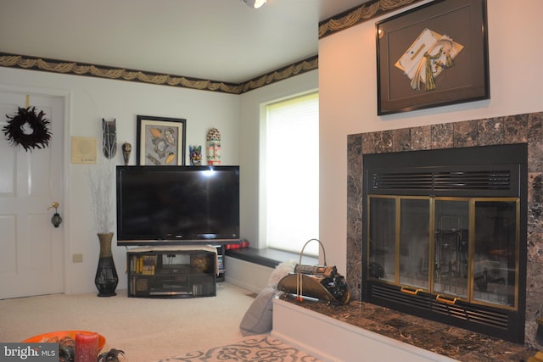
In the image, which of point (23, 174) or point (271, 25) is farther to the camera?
point (23, 174)

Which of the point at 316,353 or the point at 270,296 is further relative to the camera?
the point at 270,296

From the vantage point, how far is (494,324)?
8.02ft

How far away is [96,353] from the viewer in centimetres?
221

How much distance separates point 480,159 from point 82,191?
3892 millimetres

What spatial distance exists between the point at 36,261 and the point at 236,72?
294cm

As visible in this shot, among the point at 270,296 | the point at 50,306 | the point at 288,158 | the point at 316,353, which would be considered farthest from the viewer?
the point at 288,158

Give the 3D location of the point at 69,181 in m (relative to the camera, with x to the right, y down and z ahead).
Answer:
(-2.10, 0.01, 4.68)

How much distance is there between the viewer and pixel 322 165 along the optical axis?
11.5ft

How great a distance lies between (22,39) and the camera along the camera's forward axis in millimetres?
3963

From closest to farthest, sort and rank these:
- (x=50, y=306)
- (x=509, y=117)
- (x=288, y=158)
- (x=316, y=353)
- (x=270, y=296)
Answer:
(x=509, y=117) → (x=316, y=353) → (x=270, y=296) → (x=50, y=306) → (x=288, y=158)

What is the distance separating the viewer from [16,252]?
180 inches

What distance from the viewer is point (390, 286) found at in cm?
300

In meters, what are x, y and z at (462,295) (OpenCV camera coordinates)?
(1.11, 0.67, 2.61)

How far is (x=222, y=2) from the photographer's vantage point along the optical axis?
3.12 metres

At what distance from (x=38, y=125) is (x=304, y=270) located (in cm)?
318

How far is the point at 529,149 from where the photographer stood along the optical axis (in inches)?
89.4

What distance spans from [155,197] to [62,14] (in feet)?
6.24

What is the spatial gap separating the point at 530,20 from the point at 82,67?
164 inches

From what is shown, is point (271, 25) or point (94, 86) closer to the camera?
point (271, 25)

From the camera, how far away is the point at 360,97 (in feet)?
10.5

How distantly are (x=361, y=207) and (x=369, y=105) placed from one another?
0.72 meters

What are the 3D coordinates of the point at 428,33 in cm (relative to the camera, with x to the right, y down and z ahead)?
(95, -89, 271)
